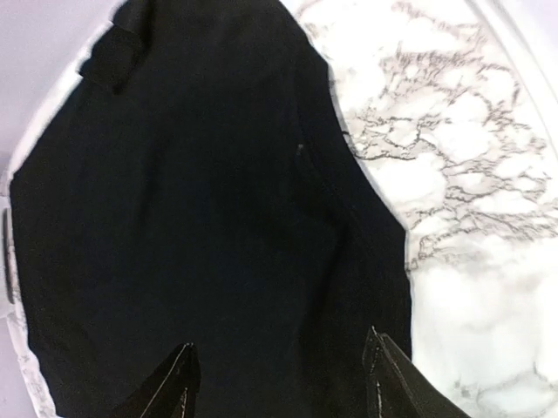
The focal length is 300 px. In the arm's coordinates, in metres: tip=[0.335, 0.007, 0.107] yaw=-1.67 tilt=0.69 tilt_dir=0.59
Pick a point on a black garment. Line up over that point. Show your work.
Black garment: pixel (194, 202)
Spot straight below the gripper: (343, 298)
Gap right in the image ≈ -0.116 m
Gap up in the image ≈ 0.064 m
Image right, in the arm's axes = (cos(yaw), sin(yaw)) = (cos(-1.67), sin(-1.67)) = (-0.099, -0.995)
Image up, in the arm's axes = (-sin(yaw), cos(yaw)) = (0.995, -0.099)
Move = gap right × image right + gap up × image up = -0.116 × (-0.099, -0.995) + 0.064 × (0.995, -0.099) = (0.075, 0.109) m
Target = tip + move = (0.335, 0.007) + (0.075, 0.109) = (0.410, 0.116) m
Distance to move = √(0.075² + 0.109²) = 0.132 m
Lined up already (within 0.02 m)? 0.132 ≥ 0.02, so no
